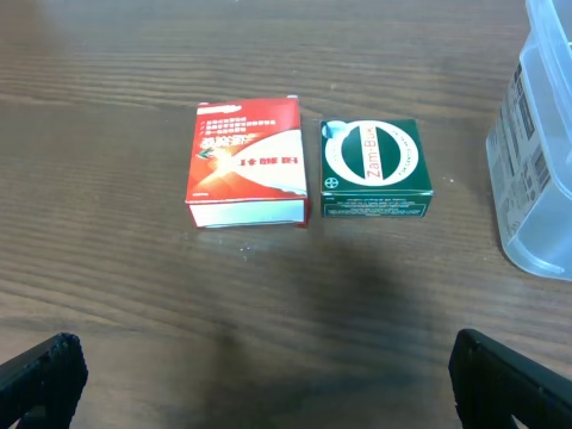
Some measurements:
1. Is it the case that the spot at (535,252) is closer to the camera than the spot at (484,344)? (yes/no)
no
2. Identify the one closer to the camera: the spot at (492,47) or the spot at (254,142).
the spot at (254,142)
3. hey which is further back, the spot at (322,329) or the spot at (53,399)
the spot at (322,329)
